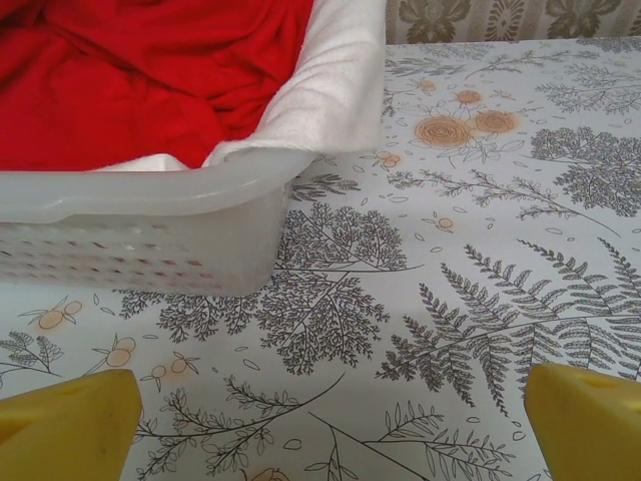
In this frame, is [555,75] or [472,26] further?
[472,26]

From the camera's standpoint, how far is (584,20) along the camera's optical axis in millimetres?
383

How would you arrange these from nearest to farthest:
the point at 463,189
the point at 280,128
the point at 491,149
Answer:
1. the point at 280,128
2. the point at 463,189
3. the point at 491,149

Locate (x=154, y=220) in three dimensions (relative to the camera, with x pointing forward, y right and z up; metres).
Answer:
(0.123, -0.053, 0.006)

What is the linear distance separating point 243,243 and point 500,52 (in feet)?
1.121

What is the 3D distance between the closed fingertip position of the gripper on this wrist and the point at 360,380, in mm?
79

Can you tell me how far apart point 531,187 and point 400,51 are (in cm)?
21.3

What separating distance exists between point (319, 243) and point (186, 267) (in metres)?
0.084

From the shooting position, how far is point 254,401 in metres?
0.164

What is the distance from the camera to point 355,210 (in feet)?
0.772

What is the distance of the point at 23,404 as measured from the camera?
73 millimetres

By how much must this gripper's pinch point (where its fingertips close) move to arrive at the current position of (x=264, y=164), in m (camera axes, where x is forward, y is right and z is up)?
(0.004, -0.017, 0.053)

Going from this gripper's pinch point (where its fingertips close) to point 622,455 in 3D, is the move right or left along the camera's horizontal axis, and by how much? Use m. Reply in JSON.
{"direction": "right", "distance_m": 0.048}

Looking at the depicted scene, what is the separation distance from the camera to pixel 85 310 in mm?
200

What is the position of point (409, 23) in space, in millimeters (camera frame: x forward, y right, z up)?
(392, 86, 220)

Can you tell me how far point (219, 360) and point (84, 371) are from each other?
6.3cm

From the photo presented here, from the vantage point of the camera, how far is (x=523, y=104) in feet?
0.991

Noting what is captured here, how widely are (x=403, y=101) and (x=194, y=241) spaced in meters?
0.239

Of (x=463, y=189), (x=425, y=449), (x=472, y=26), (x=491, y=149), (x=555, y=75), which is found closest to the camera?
(x=425, y=449)

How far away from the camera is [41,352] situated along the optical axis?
0.608 feet

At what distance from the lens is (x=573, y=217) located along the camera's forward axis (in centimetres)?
22.1

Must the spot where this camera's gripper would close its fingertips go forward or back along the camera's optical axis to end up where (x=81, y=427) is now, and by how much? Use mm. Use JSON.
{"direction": "back", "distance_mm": 20}

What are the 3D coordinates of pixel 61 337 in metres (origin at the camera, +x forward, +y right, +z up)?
(0.190, -0.129, -0.047)

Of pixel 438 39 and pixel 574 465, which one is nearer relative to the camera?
pixel 574 465

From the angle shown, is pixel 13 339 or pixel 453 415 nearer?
pixel 453 415

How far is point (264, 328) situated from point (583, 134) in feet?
0.841

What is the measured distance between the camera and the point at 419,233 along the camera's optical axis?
0.221 metres
